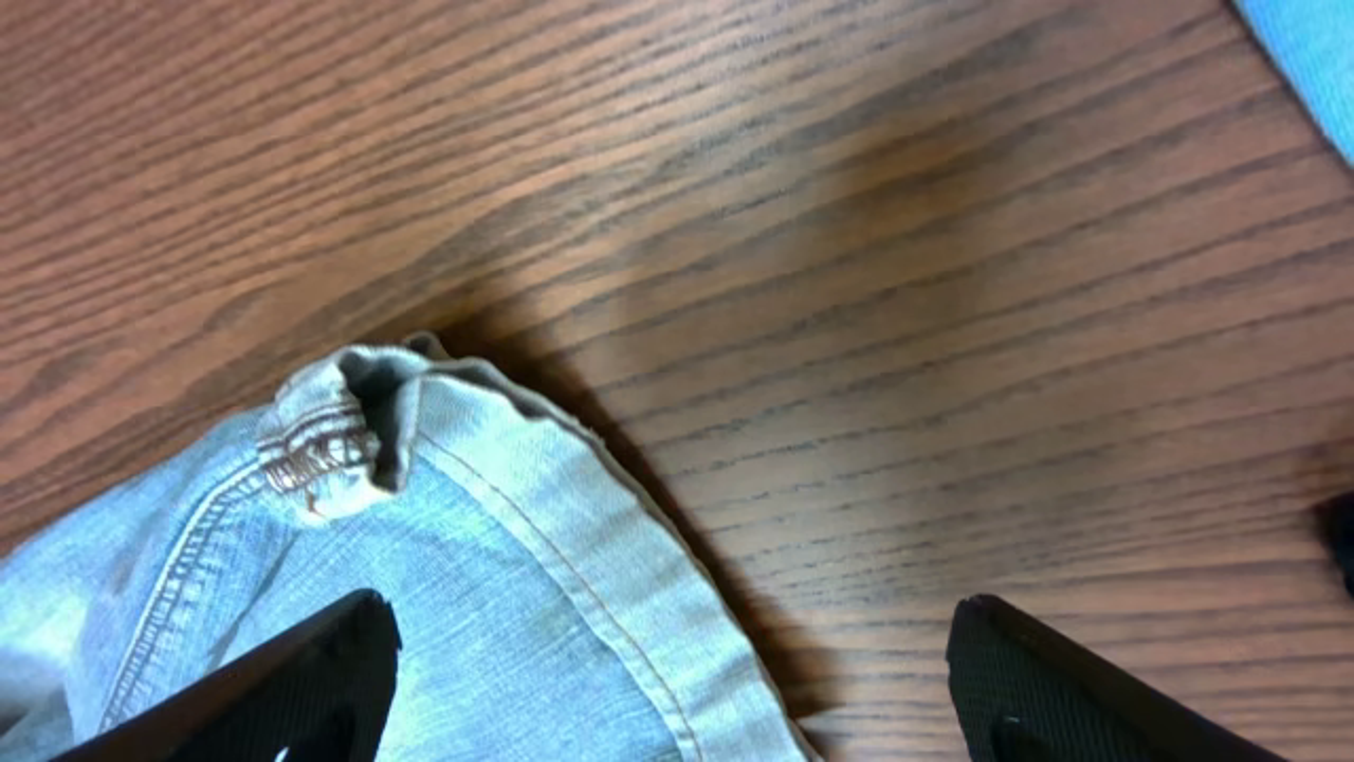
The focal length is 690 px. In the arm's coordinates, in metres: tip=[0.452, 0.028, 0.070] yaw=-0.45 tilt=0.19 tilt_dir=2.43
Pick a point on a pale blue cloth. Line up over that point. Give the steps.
Pale blue cloth: at (1319, 75)
Spot straight below the gripper: (730, 408)
Error right in the picture ≈ 0.098 m
Error up in the picture ≈ 0.073 m
Picture right, in the arm's axes = (cos(yaw), sin(yaw)) = (cos(-0.45), sin(-0.45)) = (0.900, -0.435)
Picture up, in the arm's axes = (-sin(yaw), cos(yaw)) = (0.435, 0.900)
Move = error right × picture right + error up × picture up = 0.098 × (0.900, -0.435) + 0.073 × (0.435, 0.900) = (0.120, 0.023) m
Target = tip + move = (0.452, 0.028) + (0.120, 0.023) = (0.572, 0.051) m
Length of the move = √(0.120² + 0.023²) = 0.122 m
Lined up to begin with (within 0.02 m)? 0.122 ≥ 0.02, so no
